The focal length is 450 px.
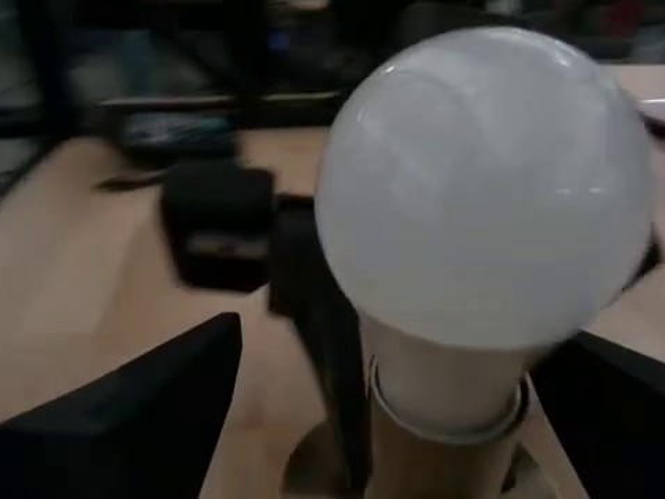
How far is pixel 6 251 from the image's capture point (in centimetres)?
31.0

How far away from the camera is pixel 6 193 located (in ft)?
1.277

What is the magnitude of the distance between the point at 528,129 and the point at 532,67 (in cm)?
1.1

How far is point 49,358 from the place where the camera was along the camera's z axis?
0.226 metres

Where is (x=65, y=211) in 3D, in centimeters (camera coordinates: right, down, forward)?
(-21.5, -3.1, 36.2)

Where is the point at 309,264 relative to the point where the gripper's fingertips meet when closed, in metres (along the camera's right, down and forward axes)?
(-0.020, -0.014, 0.053)

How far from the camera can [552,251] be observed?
0.067 meters

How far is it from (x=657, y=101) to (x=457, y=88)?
84.0cm

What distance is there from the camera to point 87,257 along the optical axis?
0.305 m

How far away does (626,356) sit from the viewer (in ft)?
0.259

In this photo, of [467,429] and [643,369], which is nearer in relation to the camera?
[643,369]

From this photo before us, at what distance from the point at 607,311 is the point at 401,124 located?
0.835ft

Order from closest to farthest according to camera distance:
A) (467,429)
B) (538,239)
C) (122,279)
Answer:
(538,239)
(467,429)
(122,279)

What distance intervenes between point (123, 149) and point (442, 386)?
1.365ft

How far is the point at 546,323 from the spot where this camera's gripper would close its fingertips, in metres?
0.045

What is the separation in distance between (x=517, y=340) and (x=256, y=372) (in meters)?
0.172

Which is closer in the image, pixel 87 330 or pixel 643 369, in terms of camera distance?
pixel 643 369

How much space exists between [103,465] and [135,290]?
239 mm

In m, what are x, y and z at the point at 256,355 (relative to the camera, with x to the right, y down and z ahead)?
(-0.039, 0.055, 0.233)

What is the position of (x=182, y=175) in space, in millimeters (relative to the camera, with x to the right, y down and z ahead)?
(-54, -27, 162)

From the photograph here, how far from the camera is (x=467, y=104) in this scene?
68 millimetres

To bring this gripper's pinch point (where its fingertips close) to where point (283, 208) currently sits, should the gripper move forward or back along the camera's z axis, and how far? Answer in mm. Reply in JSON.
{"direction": "forward", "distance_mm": 58}

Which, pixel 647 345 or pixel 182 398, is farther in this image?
pixel 647 345

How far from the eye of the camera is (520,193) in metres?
0.066

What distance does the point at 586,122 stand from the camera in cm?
6.6

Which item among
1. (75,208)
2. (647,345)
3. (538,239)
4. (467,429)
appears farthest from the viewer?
(75,208)

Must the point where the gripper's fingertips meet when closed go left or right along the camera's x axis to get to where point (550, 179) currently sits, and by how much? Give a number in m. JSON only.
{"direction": "right", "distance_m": 0.020}
